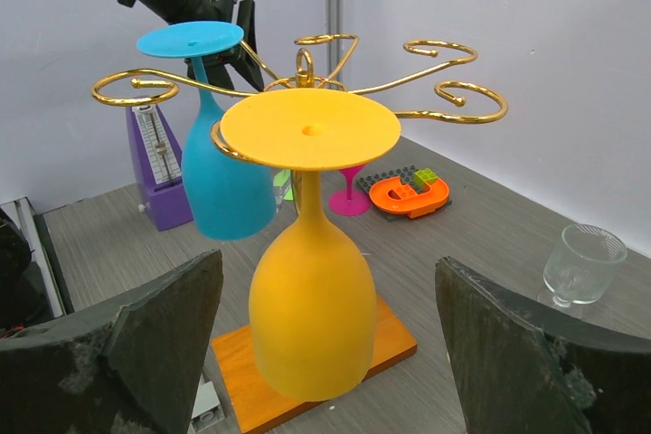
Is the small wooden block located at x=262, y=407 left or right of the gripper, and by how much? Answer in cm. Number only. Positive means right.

-6.9

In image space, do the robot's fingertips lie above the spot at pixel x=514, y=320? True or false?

true

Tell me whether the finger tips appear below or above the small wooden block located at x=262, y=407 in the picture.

above

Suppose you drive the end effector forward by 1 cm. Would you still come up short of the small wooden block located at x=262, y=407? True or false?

true

